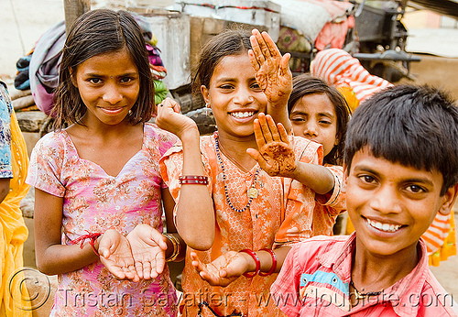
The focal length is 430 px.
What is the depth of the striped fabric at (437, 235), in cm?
274.0
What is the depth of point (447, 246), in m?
2.928
